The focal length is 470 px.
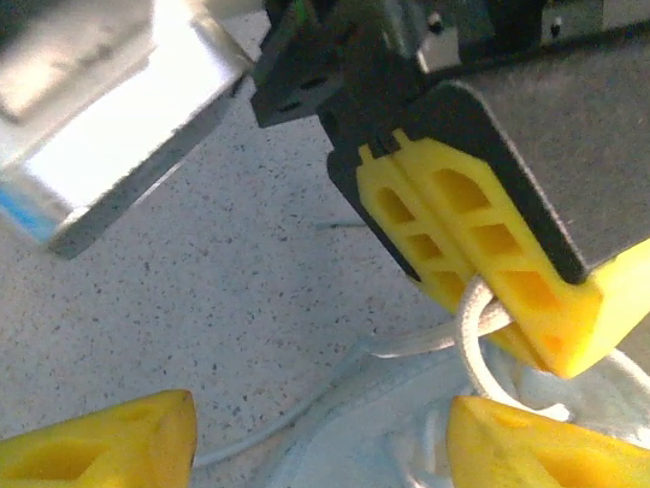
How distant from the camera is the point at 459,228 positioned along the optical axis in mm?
91

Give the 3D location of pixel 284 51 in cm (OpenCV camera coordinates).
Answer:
(-0.9, -4.3, 10.4)

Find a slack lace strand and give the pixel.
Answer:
(278, 425)

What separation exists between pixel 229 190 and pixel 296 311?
10.4cm

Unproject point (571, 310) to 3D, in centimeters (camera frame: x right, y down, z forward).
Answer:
(4.4, 1.2, 8.4)

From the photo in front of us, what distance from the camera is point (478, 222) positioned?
8.6 cm

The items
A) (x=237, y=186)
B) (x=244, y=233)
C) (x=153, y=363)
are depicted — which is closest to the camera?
(x=153, y=363)

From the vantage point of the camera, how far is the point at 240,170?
31.6 cm

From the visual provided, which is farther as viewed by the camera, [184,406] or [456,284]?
[456,284]

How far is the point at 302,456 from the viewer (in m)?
0.212

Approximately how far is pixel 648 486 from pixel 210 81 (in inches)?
3.14

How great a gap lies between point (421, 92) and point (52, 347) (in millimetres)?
309

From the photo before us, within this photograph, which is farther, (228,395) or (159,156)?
(228,395)

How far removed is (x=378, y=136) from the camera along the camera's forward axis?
0.091 meters

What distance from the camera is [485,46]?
8.1cm

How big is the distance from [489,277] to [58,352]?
0.960ft

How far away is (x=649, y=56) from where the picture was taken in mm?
79

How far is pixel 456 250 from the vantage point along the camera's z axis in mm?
98
